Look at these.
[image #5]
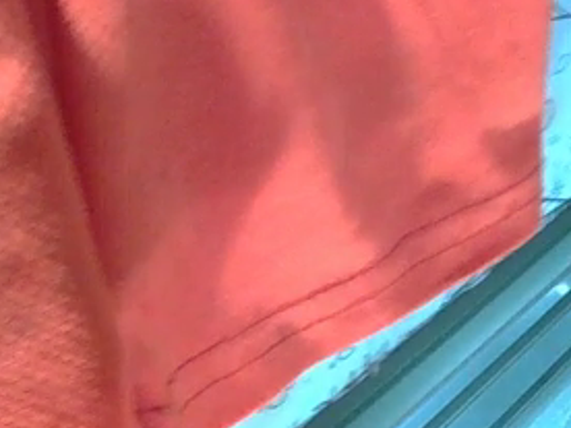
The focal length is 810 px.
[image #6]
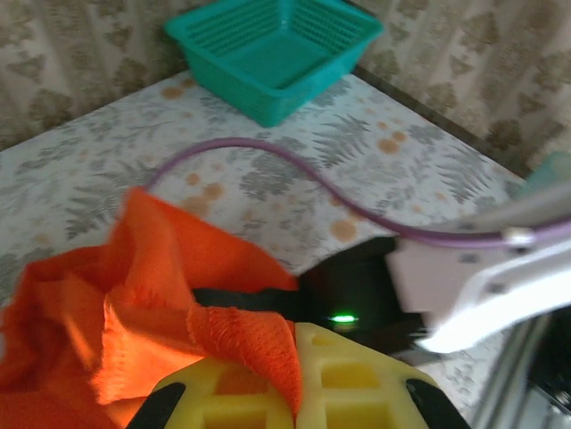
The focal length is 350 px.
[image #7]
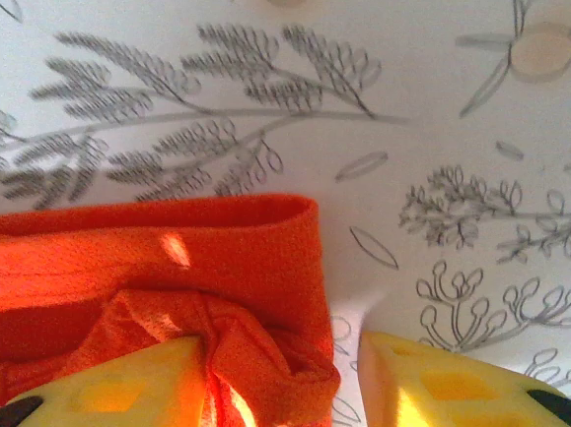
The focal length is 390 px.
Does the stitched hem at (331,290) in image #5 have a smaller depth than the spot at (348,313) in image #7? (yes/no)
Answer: no
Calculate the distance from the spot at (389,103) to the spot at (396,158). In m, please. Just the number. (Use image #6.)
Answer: 0.159
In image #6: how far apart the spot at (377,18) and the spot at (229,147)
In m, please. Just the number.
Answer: 0.425
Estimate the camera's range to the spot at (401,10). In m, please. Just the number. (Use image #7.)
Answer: 0.067
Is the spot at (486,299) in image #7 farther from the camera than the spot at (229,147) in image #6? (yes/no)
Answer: no
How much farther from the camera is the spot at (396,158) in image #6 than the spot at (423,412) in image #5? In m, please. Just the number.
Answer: 0.402
